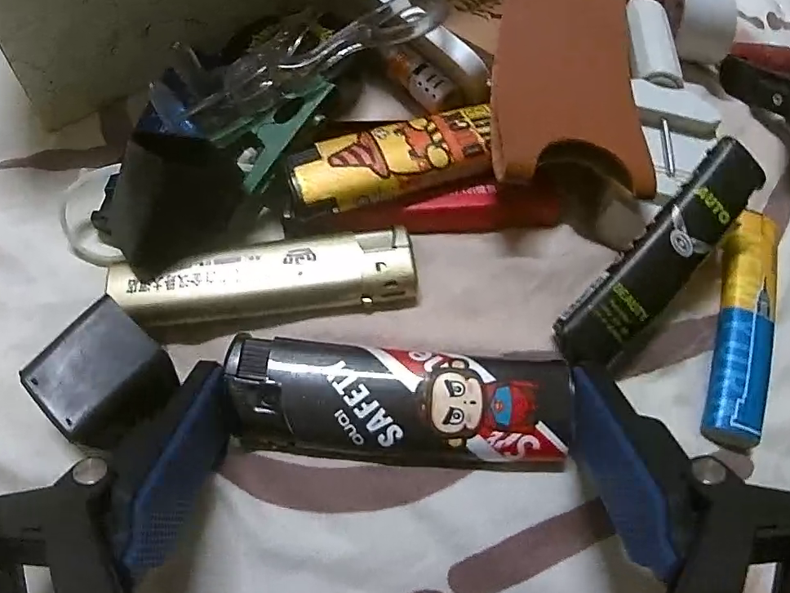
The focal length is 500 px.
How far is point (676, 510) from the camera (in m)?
0.062
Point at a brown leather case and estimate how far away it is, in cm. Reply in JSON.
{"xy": [560, 90], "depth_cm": 13.4}
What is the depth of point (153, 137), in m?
0.111
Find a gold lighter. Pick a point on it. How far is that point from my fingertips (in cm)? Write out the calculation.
Where the fingertips would meet: pixel (393, 367), depth ≈ 13.1 cm
Gold lighter: pixel (342, 270), depth ≈ 12.1 cm
Ahead = object depth − fingertip depth = 12.1 − 13.1 = -1.0 cm
Right of the fingertips ≈ -1.2 cm
Down from the fingertips ≈ -2.6 cm
Total distance = √(ahead² + right² + down²) = √((-1.0)² + (-1.2)² + (-2.6)²) = 3.0 cm
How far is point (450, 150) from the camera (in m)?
0.133
